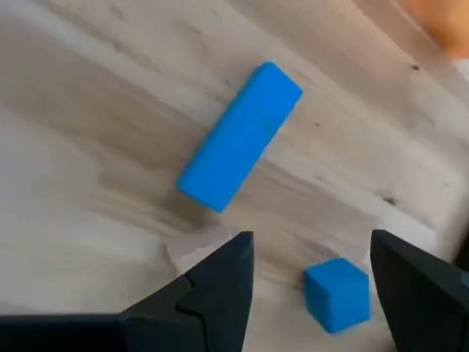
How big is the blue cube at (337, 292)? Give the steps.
Actual size ≈ 4.2 cm
Edge pixels: (329, 261), (347, 330)
Apparent size = √((347 - 329)² + (330 - 261)²) = 71 px
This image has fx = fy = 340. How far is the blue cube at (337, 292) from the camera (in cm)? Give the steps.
Distance = focal length · actual size / apparent size = 340 · 4.2 / 71 = 20.1 cm
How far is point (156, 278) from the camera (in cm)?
17.6
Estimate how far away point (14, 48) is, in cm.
13.4
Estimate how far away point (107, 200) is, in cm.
15.9
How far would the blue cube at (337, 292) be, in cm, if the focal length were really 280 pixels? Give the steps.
Distance = focal length · actual size / apparent size = 280 · 4.2 / 71 = 16.6 cm
